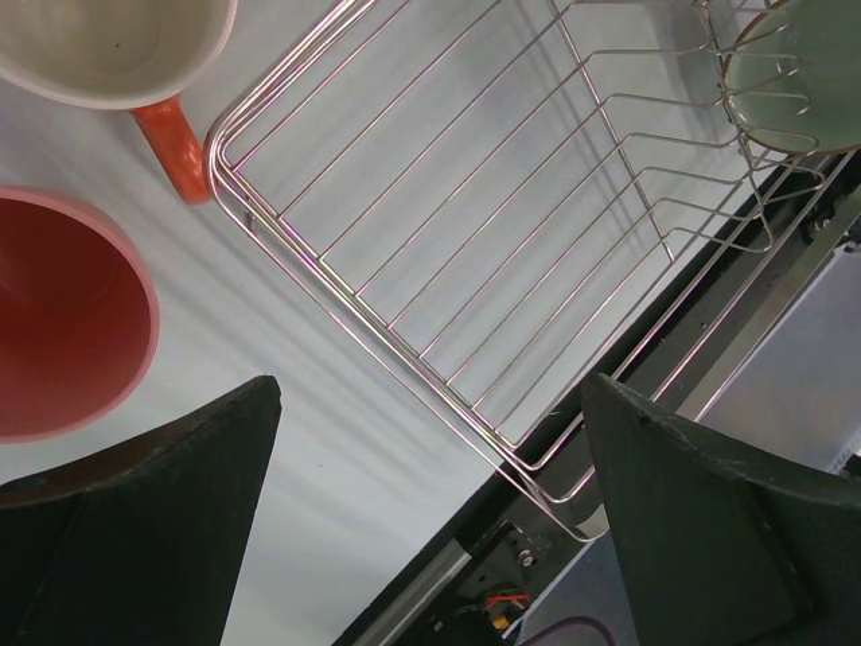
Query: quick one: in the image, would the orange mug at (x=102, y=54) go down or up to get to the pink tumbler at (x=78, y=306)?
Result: down
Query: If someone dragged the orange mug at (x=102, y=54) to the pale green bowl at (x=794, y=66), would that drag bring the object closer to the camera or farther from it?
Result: farther
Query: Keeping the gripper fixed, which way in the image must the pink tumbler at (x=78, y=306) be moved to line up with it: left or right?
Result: right
